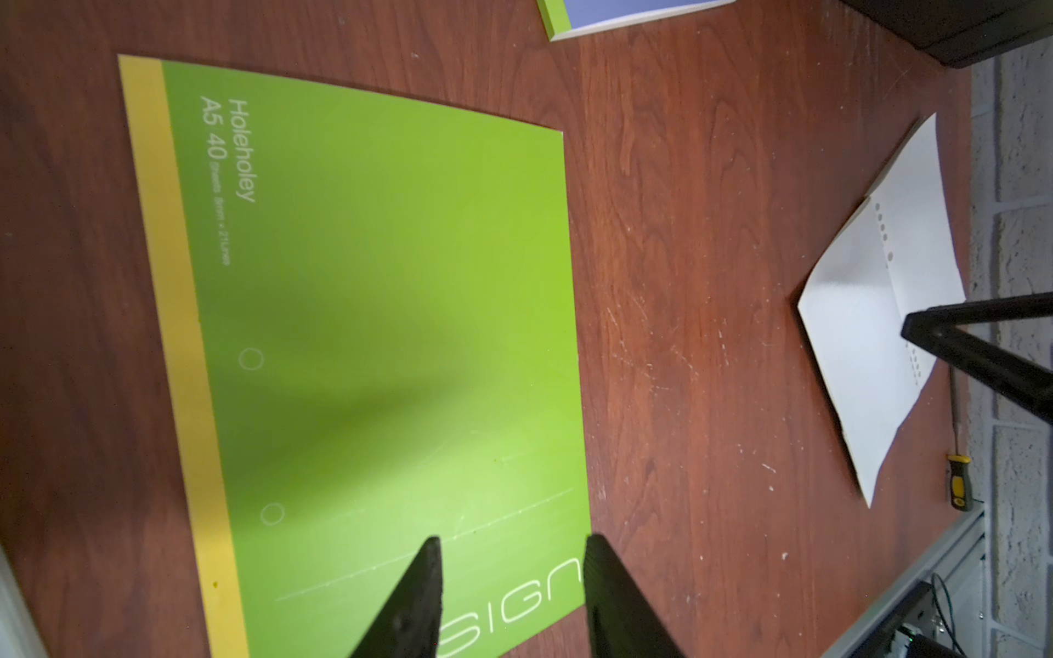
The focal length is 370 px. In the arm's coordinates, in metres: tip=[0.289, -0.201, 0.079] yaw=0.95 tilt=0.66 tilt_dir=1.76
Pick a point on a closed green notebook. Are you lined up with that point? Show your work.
Closed green notebook: pixel (371, 313)
Where the gripper would land if lowered straight down: (446, 466)
Gap right in the image ≈ -0.029 m
Gap up in the image ≈ 0.058 m
Image right, in the arm's axes = (cos(yaw), sin(yaw)) = (cos(0.95), sin(0.95)) = (0.582, 0.813)
Image up, in the arm's axes = (-sin(yaw), cos(yaw)) = (-0.813, 0.582)
Move = gap right × image right + gap up × image up = -0.029 × (0.582, 0.813) + 0.058 × (-0.813, 0.582) = (-0.064, 0.010) m
Goal = tip + move = (0.289, -0.201) + (-0.064, 0.010) = (0.225, -0.191) m
Length of the move = √((-0.064)² + 0.010²) = 0.065 m
Lined up (within 0.02 m)? 0.065 ≥ 0.02, so no
